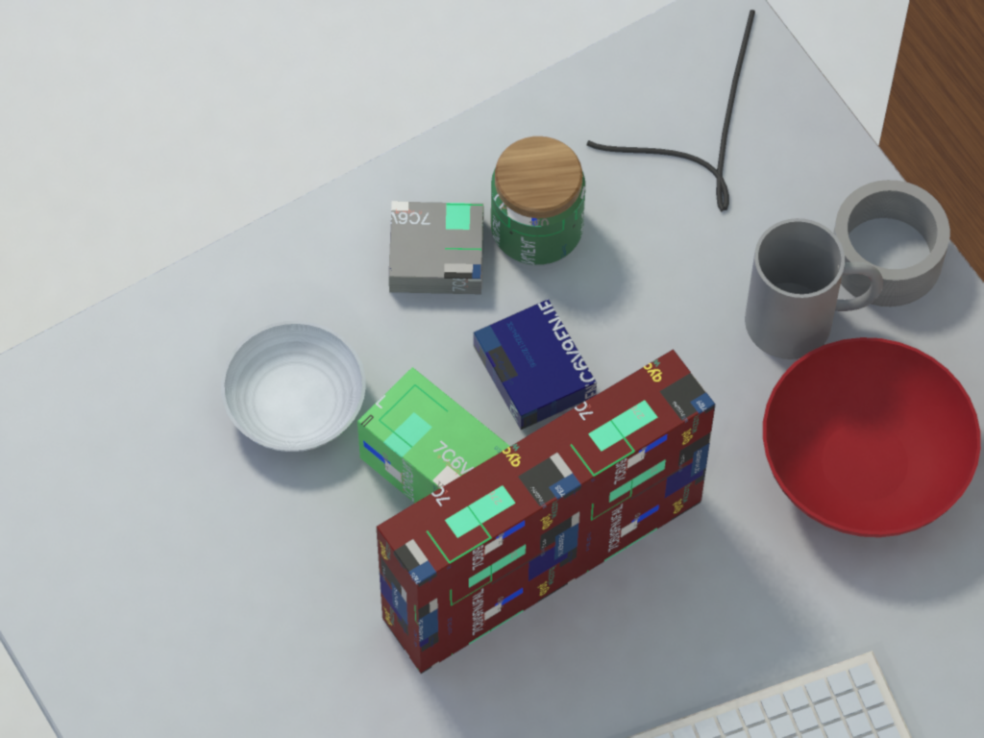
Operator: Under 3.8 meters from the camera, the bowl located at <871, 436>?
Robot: yes
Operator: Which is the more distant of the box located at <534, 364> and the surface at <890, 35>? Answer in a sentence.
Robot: That's the surface at <890, 35>.
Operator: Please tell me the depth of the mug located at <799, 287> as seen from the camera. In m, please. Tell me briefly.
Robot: Around 2.83 meters.
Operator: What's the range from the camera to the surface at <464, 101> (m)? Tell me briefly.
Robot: 3.86 meters from the camera.
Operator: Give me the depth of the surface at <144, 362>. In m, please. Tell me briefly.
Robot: Estimated at 2.80 meters.
